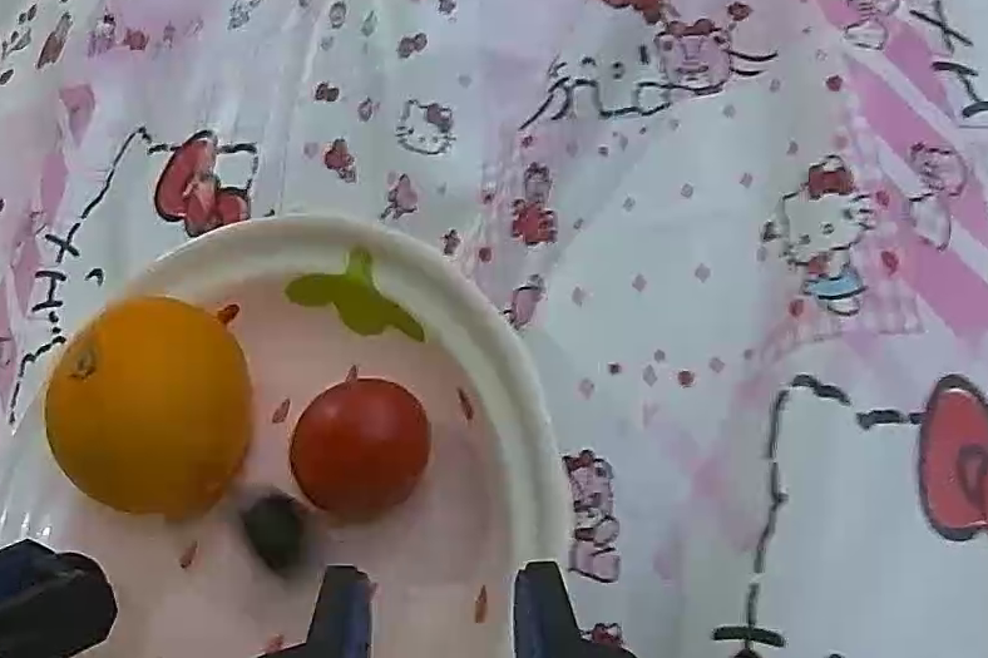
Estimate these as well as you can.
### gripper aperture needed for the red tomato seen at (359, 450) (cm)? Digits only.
3.3

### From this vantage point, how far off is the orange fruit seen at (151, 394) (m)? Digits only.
0.189

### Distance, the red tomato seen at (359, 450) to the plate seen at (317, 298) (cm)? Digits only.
5.7

